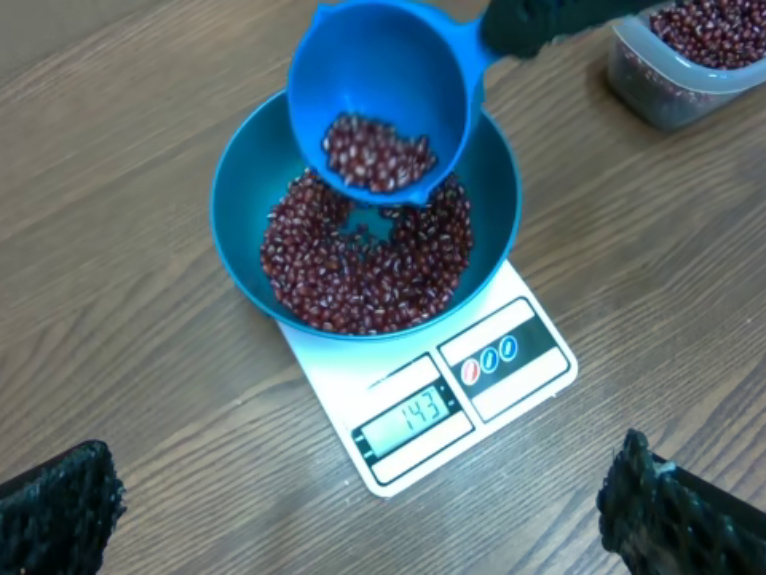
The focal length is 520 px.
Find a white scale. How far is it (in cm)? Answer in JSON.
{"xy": [355, 384], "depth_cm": 32.5}
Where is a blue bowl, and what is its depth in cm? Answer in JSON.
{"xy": [241, 240], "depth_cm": 30.4}
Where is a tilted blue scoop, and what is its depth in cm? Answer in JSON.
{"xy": [385, 72], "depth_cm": 22.9}
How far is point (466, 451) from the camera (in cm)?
32.5
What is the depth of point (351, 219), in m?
0.330
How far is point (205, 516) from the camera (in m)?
0.320
